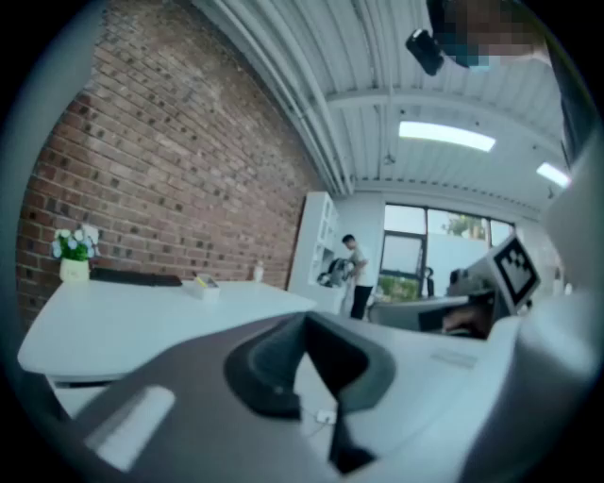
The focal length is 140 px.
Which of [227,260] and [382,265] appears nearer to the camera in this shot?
[227,260]

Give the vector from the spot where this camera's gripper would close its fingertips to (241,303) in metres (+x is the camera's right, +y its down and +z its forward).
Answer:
(-0.312, 0.249, 0.530)

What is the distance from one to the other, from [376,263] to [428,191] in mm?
1822

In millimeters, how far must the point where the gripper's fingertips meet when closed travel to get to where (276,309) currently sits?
650

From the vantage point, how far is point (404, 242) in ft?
8.18

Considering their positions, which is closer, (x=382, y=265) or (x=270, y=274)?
(x=270, y=274)

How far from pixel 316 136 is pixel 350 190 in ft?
4.30

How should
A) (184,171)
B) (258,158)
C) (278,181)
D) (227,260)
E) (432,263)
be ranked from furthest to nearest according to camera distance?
(432,263) → (278,181) → (258,158) → (227,260) → (184,171)

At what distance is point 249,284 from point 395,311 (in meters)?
1.06

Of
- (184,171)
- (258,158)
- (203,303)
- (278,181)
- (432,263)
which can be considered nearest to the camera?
(203,303)

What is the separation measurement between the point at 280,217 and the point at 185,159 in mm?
997

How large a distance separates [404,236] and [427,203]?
87.0 centimetres

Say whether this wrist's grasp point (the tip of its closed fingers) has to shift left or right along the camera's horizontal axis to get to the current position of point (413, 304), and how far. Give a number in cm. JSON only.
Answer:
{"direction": "right", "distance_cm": 10.7}

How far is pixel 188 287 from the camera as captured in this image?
1.985ft

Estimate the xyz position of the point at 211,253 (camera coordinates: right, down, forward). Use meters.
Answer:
(-0.597, 0.074, 0.843)

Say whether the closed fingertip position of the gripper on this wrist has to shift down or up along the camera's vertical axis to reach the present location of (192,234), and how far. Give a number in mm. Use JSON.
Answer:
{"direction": "up", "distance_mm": 99}

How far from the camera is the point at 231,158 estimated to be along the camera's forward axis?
855 millimetres

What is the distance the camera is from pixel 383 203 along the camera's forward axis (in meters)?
2.61

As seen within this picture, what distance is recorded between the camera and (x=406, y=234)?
248.6 centimetres

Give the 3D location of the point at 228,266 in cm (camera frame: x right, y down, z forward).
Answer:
(-54.4, 18.0, 97.4)

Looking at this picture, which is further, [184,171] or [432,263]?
[432,263]

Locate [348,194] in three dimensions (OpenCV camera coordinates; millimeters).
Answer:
(983, -1014, 2877)

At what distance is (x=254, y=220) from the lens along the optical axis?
115.1cm

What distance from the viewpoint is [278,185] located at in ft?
4.47

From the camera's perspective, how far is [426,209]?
236.3 cm

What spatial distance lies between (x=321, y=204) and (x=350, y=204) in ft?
4.63

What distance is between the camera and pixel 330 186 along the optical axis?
2693mm
